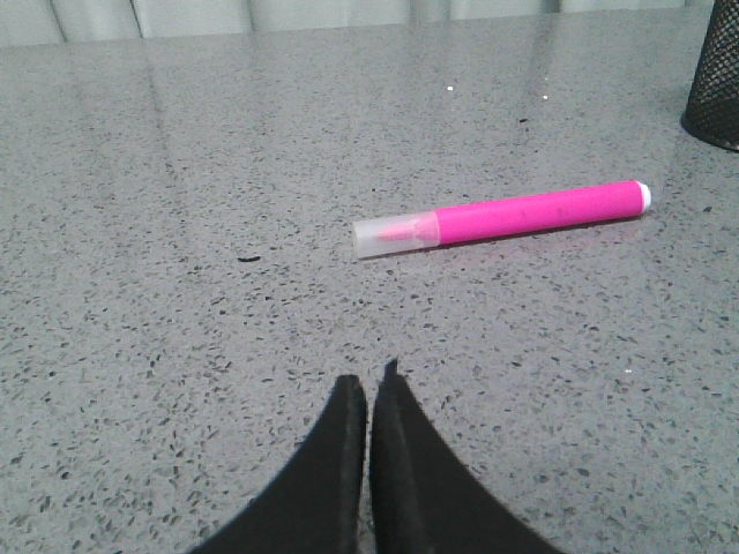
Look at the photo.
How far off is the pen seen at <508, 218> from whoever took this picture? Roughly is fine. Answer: Depth: 24 cm.
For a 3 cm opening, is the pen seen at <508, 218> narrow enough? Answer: yes
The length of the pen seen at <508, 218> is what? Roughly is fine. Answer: Around 13 cm long.
